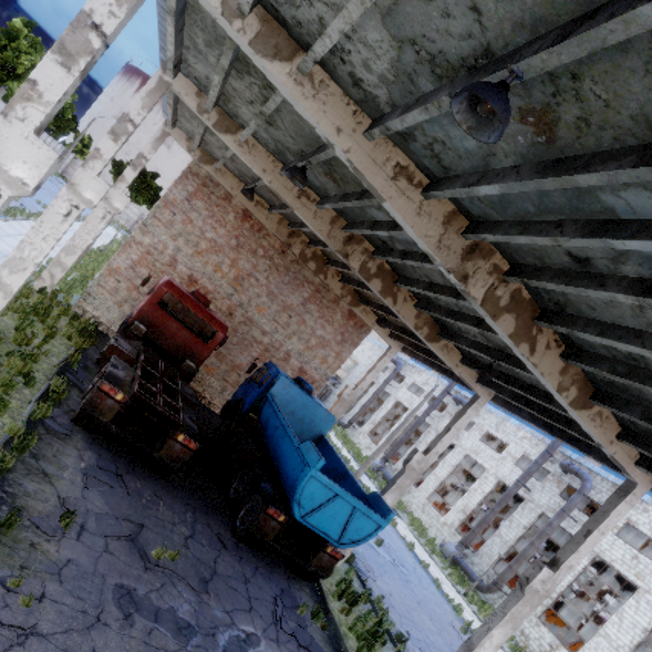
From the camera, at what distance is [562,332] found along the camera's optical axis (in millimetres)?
9349

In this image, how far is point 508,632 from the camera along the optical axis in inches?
422

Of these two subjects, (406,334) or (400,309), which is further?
(406,334)

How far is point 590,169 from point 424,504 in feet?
128

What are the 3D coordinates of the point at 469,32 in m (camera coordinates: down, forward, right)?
(-2.61, 4.85, 1.28)

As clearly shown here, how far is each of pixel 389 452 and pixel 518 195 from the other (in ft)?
137

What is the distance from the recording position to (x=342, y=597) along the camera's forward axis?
540 inches

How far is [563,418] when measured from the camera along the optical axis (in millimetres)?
12788

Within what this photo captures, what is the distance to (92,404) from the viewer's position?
10.9 meters

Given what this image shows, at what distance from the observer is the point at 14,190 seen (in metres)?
6.36

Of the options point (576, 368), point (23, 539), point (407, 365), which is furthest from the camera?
point (407, 365)

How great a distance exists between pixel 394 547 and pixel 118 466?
60.1 ft

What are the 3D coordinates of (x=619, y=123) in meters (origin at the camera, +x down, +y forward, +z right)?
(-1.70, 4.57, 2.51)

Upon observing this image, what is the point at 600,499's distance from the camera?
30.0m

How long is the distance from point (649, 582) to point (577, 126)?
29.3 metres

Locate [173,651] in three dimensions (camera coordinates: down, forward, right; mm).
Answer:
(5249, 7222, -2451)

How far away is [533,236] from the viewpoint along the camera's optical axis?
6742mm

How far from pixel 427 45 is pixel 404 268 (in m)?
8.74

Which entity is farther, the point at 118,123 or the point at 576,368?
the point at 118,123

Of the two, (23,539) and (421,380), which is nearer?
(23,539)

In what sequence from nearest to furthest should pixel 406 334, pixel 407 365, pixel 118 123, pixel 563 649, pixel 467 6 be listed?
pixel 467 6, pixel 118 123, pixel 406 334, pixel 563 649, pixel 407 365

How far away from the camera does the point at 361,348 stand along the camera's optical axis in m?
67.8

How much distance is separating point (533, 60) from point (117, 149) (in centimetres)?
1042
